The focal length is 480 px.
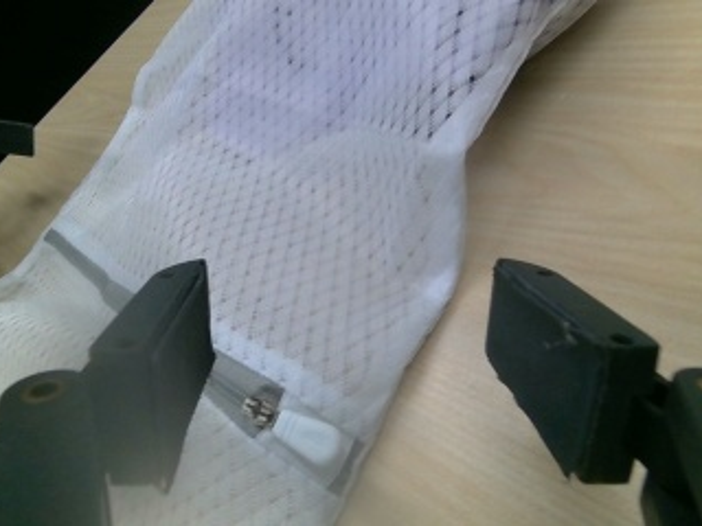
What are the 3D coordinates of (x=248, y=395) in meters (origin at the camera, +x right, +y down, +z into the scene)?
(-0.036, 0.046, 0.162)

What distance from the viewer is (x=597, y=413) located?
7.3 centimetres

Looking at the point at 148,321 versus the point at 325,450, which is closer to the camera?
the point at 148,321

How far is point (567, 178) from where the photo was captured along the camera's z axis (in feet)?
0.543

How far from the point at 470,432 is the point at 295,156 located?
0.132 m

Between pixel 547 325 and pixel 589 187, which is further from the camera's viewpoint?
pixel 589 187

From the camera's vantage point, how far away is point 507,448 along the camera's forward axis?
0.130 meters

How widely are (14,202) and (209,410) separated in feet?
1.071

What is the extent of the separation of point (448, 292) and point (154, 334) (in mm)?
103

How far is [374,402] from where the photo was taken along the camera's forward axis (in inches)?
5.83

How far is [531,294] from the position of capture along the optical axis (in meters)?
0.087

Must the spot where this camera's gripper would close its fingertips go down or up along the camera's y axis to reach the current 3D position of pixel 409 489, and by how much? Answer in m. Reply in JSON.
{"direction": "down", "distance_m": 0.055}

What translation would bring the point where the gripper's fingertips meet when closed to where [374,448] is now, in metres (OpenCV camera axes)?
(0.008, 0.048, 0.032)

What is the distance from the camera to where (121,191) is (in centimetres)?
28.2

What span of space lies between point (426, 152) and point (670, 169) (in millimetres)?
73

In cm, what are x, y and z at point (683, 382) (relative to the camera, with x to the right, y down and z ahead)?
(4.5, 1.6, 6.8)

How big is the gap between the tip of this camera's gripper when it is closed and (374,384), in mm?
48

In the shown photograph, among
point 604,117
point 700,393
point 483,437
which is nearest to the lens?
point 700,393

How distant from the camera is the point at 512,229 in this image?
164 millimetres

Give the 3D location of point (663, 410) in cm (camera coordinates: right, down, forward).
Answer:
(4.3, 2.0, 7.0)

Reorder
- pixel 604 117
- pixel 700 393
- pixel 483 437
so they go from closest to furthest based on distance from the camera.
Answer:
pixel 700 393, pixel 483 437, pixel 604 117

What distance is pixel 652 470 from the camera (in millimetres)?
70

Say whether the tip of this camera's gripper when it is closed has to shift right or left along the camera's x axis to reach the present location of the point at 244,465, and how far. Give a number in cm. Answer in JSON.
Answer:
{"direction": "left", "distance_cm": 3.4}

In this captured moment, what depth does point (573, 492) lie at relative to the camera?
11.9cm

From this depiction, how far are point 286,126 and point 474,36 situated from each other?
0.089 m

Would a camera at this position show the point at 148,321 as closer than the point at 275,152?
Yes

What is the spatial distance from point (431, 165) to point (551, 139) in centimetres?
4.7
